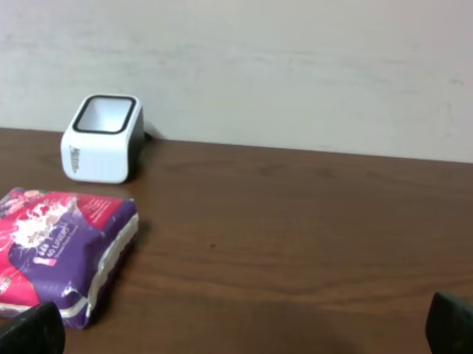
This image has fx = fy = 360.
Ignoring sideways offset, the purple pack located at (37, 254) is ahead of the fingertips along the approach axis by 16.1 cm.
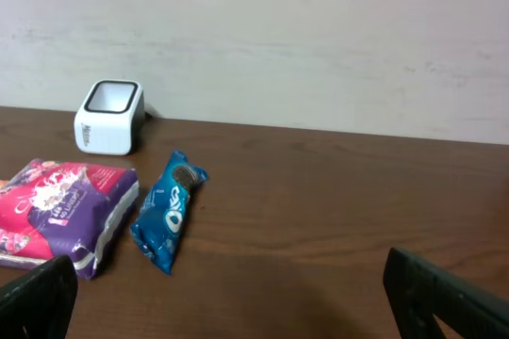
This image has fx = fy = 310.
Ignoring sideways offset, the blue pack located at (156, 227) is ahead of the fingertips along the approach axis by 17.7 cm.
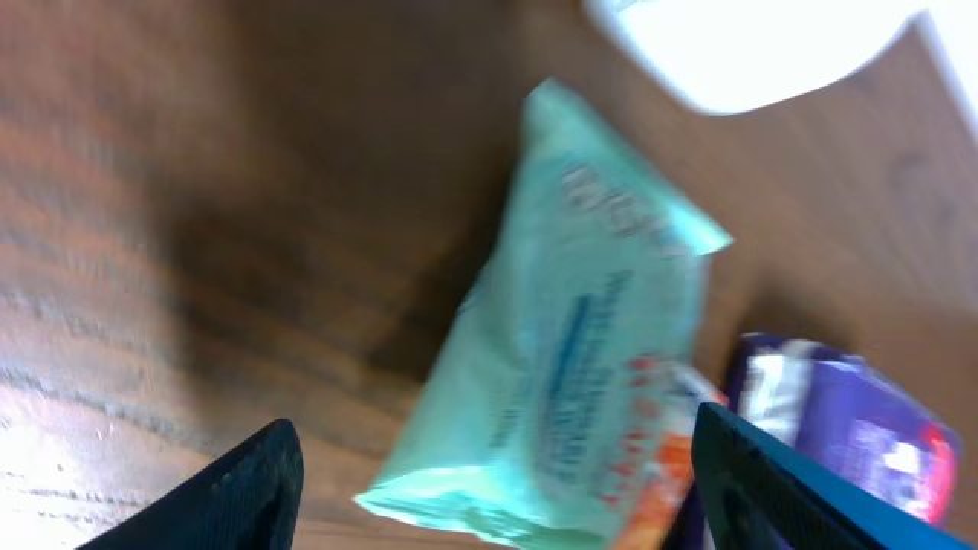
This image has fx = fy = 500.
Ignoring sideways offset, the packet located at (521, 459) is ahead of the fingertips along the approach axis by 1.7 cm.
